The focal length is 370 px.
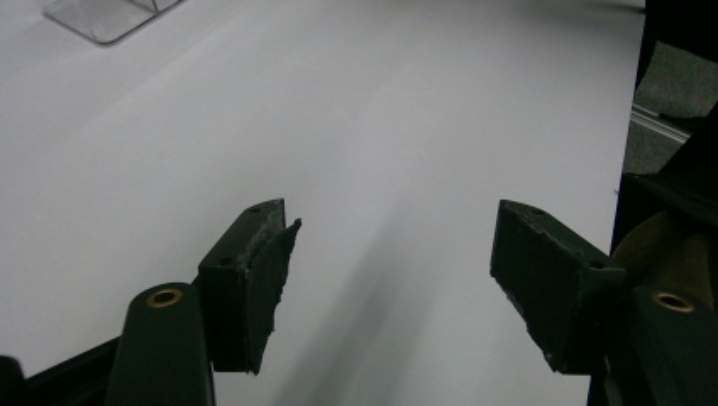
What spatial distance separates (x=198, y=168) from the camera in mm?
191

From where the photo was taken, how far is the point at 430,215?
194mm

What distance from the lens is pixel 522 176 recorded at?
0.705 ft

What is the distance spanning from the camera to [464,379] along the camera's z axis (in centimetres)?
15.5

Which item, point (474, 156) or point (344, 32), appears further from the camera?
point (344, 32)

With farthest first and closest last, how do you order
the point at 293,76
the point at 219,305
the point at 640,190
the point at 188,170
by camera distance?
the point at 640,190, the point at 293,76, the point at 188,170, the point at 219,305

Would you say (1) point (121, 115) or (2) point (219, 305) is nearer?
(2) point (219, 305)

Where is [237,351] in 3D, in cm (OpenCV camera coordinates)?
(-2.3, 2.8, 7.0)

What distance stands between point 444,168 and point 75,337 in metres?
0.189

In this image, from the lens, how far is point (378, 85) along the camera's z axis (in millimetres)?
237

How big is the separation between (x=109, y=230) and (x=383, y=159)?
140 mm

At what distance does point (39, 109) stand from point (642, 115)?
5.109 ft

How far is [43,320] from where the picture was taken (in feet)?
0.481

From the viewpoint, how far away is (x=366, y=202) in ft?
0.633

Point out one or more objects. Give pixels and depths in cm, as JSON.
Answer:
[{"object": "organizer", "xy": [105, 16], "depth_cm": 23.6}]

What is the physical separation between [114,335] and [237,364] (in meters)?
0.110

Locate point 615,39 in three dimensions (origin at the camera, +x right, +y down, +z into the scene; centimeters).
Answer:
(21.1, -13.5, 30.0)

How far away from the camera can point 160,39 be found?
23.5 cm
